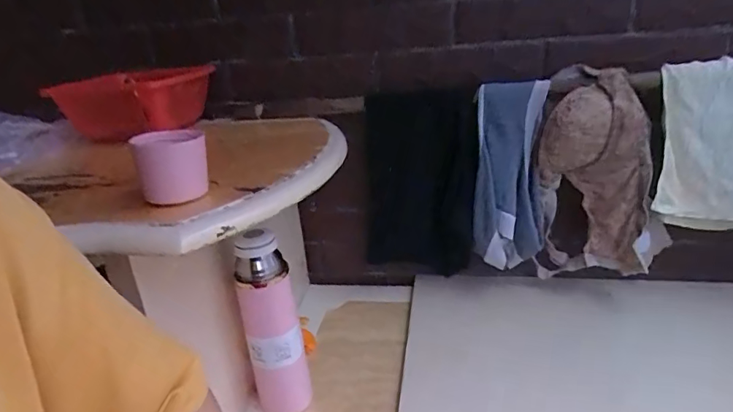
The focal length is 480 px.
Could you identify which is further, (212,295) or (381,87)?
(381,87)

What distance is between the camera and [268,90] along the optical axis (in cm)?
81.9

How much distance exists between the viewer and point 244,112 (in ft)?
2.520

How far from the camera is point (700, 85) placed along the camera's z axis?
665 millimetres

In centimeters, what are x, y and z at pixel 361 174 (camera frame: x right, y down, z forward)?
(-0.9, -5.2, 78.8)

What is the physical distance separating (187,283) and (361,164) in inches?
13.69

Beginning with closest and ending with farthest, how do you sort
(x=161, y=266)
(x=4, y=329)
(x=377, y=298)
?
(x=4, y=329) → (x=161, y=266) → (x=377, y=298)

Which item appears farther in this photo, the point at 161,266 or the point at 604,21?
the point at 604,21

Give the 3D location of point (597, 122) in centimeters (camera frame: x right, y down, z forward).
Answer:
(30.9, -11.2, 63.9)

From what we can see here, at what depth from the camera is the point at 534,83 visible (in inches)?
26.59

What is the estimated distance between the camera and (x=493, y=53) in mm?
752

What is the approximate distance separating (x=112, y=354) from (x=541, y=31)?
25.96 inches

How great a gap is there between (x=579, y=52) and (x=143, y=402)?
0.755m

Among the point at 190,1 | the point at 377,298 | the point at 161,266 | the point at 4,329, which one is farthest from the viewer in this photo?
the point at 377,298

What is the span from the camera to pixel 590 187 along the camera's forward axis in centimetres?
71.0

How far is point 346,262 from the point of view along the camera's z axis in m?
0.872

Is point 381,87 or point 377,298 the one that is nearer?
point 381,87

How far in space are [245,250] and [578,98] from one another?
486mm

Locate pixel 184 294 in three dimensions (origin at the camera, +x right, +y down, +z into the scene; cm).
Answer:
(-20.0, 9.7, 52.6)

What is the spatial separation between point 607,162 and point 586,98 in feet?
0.325

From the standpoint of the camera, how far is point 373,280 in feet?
2.847

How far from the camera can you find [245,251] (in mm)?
520

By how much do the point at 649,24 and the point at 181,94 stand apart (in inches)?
27.63
